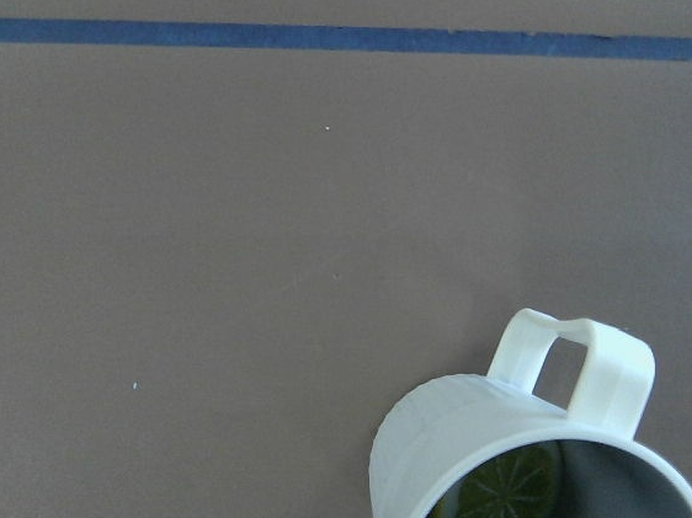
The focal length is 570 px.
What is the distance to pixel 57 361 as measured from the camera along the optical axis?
0.228 metres

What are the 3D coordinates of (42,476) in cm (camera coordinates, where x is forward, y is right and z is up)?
(22.6, -12.1, -8.7)

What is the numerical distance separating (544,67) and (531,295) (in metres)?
0.095

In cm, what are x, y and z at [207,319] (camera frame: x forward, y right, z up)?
(23.0, -5.6, -2.4)

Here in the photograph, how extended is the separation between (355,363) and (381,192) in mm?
71

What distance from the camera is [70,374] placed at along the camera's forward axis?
0.228 metres

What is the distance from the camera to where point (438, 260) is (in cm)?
23.4

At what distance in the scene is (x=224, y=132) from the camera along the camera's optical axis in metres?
0.234

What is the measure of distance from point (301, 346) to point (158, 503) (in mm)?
85

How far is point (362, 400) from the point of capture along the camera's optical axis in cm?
23.1

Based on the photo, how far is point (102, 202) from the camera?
0.231m

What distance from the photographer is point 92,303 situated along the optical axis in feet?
0.753

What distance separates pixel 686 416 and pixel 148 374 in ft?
0.727

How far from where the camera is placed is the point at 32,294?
0.751 ft

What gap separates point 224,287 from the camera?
23.1cm

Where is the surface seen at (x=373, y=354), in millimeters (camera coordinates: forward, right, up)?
(232, 11, -39)

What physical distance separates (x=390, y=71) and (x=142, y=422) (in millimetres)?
174

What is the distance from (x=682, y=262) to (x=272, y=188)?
0.566 feet
